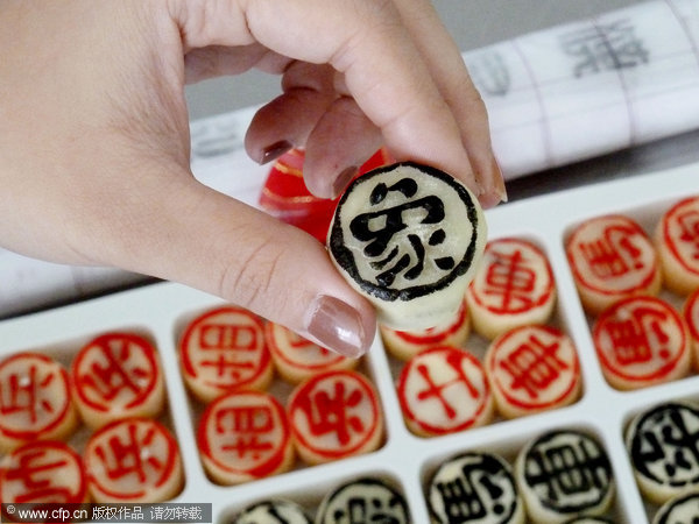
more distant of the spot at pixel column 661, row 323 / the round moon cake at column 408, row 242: the spot at pixel column 661, row 323
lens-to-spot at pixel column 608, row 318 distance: 13 in
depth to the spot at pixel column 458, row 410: 13 in
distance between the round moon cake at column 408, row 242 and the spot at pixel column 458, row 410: 3 in
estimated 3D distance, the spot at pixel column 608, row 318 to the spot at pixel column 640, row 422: 1 in
